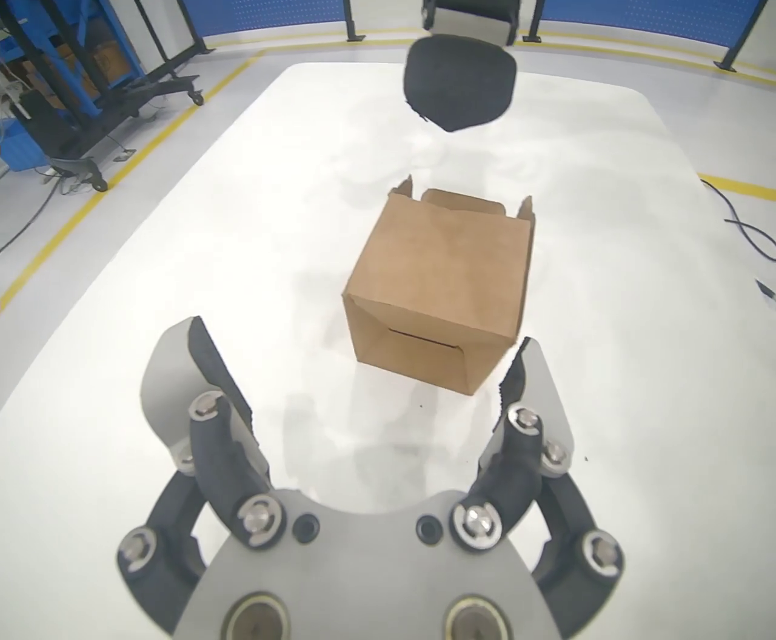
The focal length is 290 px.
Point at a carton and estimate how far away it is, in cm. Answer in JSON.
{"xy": [439, 290], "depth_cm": 13.4}
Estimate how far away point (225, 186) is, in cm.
32.1
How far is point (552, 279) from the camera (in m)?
0.233
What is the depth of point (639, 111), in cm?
37.6
